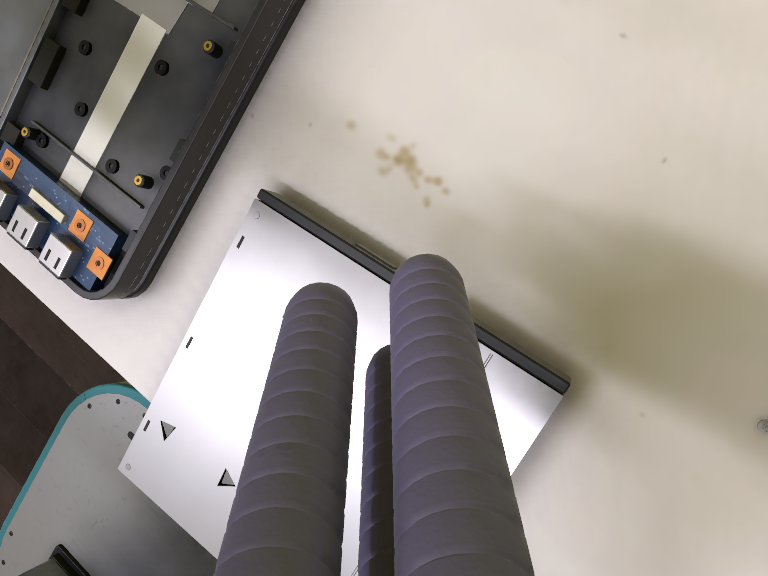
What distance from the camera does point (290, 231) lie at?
0.206 meters

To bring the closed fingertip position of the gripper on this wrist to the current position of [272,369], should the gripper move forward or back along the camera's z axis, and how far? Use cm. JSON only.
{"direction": "back", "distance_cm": 3.3}

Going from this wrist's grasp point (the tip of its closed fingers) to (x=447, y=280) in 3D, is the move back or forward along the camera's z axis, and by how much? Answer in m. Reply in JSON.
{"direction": "back", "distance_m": 0.024}

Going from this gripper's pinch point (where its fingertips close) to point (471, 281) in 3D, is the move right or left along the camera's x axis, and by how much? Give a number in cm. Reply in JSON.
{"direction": "right", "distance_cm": 3.1}

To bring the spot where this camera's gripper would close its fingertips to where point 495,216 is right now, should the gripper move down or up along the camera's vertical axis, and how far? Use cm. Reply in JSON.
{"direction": "up", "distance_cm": 3.0}

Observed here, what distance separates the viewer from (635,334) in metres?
0.180

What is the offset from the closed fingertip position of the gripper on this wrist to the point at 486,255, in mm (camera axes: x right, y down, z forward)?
(36, -17, 54)

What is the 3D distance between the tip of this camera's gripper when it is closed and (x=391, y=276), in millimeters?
53

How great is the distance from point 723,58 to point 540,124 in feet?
0.181

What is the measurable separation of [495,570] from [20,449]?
5.054 feet

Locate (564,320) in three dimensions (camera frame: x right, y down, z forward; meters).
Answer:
(0.059, 0.011, 0.187)

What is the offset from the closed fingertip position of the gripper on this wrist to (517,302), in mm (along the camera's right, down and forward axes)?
(45, -1, 51)

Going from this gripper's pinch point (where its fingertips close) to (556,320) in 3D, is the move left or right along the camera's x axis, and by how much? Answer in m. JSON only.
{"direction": "right", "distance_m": 0.057}

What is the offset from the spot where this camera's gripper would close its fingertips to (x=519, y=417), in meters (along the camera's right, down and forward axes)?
(0.043, 0.035, 0.038)

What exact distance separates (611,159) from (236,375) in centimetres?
15.2

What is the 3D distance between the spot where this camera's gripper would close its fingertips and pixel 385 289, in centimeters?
5.4

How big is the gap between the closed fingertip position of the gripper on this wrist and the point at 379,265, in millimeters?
56

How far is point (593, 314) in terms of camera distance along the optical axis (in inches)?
7.23

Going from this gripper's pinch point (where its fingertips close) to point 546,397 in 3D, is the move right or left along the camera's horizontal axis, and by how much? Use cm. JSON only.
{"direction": "right", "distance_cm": 5.1}

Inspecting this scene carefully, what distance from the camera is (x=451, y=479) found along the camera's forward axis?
0.072 meters
